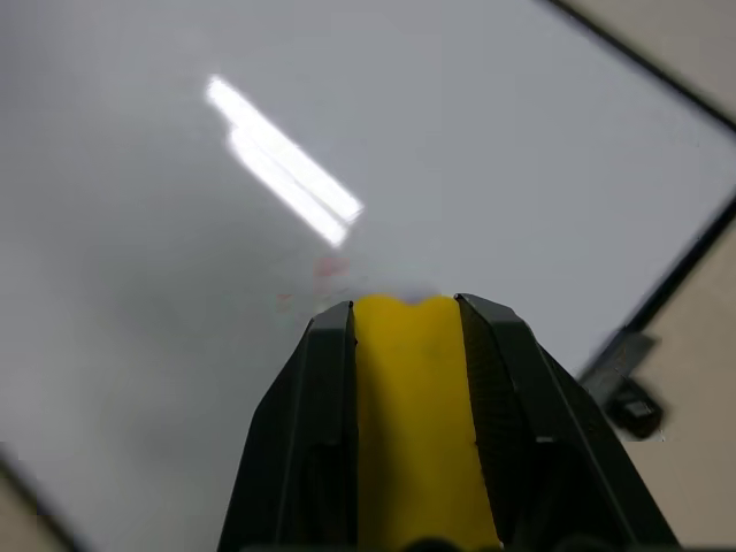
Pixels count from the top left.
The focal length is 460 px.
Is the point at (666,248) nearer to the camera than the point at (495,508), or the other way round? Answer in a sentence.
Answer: Comparing how far the point at (495,508) and the point at (666,248) are from the camera, the nearer is the point at (495,508).
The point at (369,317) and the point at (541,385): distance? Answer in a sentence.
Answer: The distance from the point at (369,317) to the point at (541,385) is 4.0 cm.
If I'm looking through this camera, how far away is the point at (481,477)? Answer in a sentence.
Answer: The camera is separated from the point at (481,477) by 8.2 cm.
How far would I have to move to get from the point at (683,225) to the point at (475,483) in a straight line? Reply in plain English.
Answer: Straight-line distance, the point at (683,225) to the point at (475,483): 8.4 cm.
